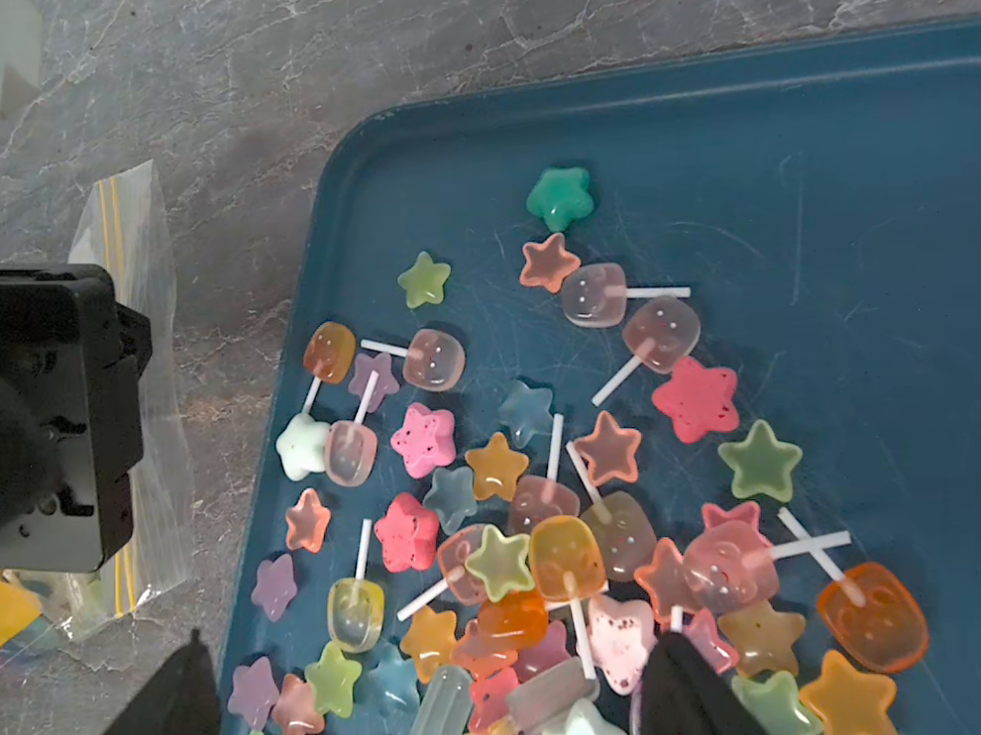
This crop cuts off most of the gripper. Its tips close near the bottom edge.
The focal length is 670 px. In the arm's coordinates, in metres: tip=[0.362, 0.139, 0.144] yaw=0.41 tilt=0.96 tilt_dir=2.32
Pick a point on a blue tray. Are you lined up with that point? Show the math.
Blue tray: pixel (902, 197)
Where the gripper would land if lowered straight down: (603, 665)
Error right in the picture ~ 0.106 m
Error up in the picture ~ 0.125 m
Picture right, in the arm's axes = (cos(yaw), sin(yaw)) = (cos(0.41), sin(0.41)) = (0.917, 0.399)
Picture up, in the arm's axes = (-sin(yaw), cos(yaw)) = (-0.399, 0.917)
Move = error right * picture right + error up * picture up = 0.106 * (0.917, 0.399) + 0.125 * (-0.399, 0.917) = (0.047, 0.157) m
Goal = tip + move = (0.362, 0.139) + (0.047, 0.157) = (0.409, 0.296) m
Distance to move = sqrt(0.047**2 + 0.157**2) = 0.164 m
Lined up (within 0.02 m)? 0.164 >= 0.02, so no
